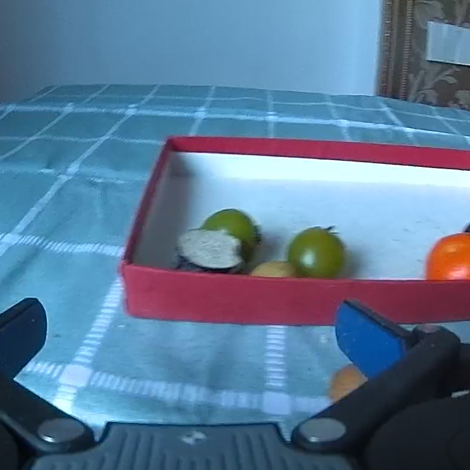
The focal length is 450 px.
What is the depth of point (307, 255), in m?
0.227
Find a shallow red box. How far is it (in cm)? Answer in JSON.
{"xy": [393, 200], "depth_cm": 33.8}
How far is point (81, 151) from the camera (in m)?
0.436
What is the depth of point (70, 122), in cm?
52.5
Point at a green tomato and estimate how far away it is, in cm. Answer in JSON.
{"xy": [317, 250], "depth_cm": 22.7}
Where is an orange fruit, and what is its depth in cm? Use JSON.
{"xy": [460, 256], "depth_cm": 20.9}
